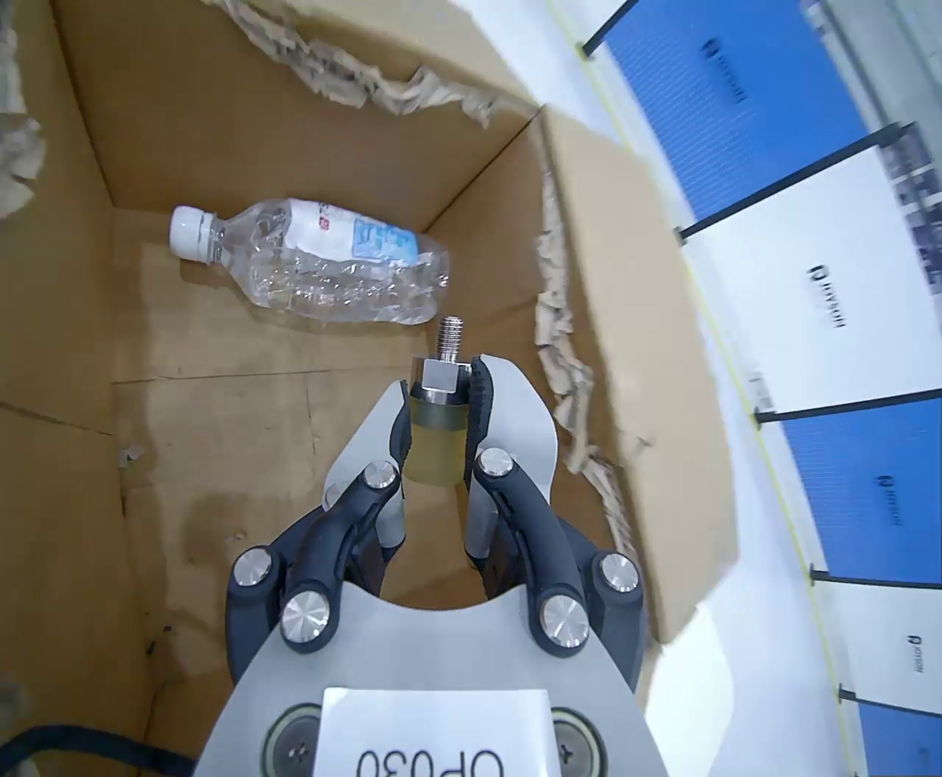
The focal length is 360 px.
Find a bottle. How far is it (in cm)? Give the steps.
Location: (315, 260)
Opposite edges: (295, 313), (320, 203)
Size in pixels = sqrt((320 - 295)^2 + (313 - 203)^2) = 113 px
Actual size ≈ 7.6 cm
Depth = focal length * actual size / size in pixels = 360 * 7.6 / 113 = 24.2 cm
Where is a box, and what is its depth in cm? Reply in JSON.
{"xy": [155, 104], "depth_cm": 16.4}
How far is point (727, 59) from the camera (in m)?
1.751
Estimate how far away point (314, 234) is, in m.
0.234
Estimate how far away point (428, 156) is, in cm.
23.0
